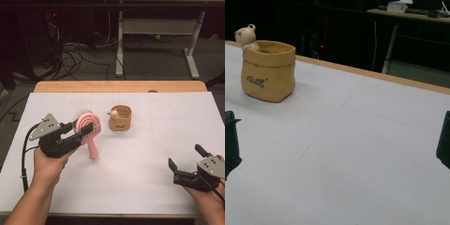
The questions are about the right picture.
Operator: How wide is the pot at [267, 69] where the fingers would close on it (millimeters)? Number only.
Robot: 76
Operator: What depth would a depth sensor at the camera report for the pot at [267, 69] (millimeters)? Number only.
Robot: 285
